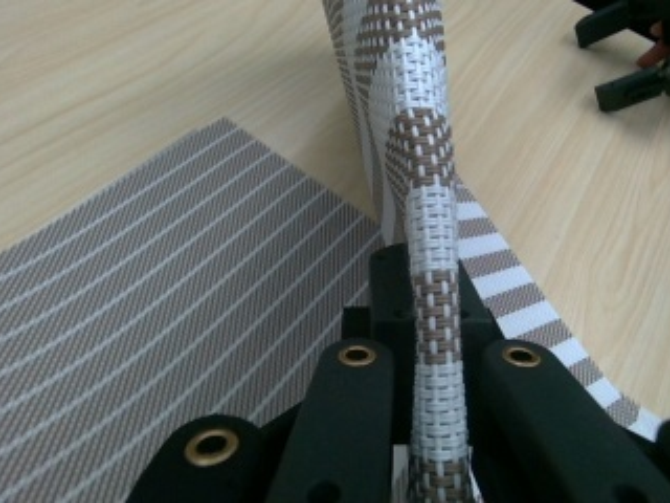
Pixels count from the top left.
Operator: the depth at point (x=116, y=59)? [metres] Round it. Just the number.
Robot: 0.29
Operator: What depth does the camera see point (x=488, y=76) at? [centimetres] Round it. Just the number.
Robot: 34
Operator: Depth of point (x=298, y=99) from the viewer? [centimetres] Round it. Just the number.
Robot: 29
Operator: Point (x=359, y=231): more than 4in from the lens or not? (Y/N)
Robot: Y
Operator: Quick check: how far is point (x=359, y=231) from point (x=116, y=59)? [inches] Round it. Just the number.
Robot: 7
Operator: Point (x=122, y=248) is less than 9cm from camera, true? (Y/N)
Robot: N
